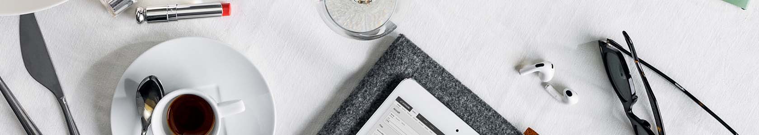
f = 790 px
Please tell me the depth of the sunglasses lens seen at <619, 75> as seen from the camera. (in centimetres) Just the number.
71.8
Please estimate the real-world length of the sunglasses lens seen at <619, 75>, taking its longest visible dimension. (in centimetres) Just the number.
4.8
